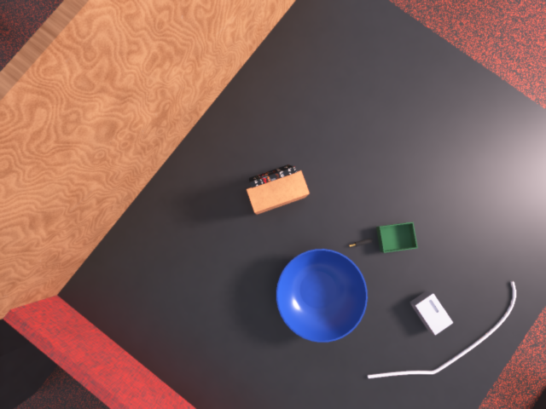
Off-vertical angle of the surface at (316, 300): 90°
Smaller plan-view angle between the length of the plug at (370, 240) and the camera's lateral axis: 14°
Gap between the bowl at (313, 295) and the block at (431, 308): 11 cm
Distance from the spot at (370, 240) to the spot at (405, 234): 8 cm
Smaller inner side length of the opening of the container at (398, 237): 5 cm
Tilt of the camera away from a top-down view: 5°
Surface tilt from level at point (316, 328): 50°
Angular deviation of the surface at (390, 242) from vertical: 90°
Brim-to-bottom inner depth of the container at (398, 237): 2 cm
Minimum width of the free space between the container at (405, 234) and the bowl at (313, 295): 8 cm
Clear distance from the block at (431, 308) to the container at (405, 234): 10 cm
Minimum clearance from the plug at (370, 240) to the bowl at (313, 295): 4 cm
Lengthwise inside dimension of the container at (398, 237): 7 cm
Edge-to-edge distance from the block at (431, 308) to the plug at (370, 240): 15 cm
